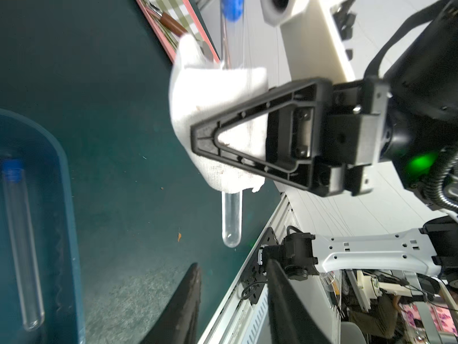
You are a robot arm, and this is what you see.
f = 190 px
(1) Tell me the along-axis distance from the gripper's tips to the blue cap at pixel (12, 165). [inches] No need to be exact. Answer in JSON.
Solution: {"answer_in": 5}
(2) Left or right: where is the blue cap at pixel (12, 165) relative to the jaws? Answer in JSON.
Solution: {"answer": "left"}
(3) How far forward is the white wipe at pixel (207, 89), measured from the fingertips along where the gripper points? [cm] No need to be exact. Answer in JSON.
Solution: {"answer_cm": 5}
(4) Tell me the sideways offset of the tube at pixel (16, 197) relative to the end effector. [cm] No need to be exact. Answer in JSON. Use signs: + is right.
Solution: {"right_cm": -23}
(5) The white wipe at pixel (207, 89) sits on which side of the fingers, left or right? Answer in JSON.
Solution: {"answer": "left"}
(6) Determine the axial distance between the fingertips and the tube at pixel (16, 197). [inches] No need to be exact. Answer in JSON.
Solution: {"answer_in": 4}
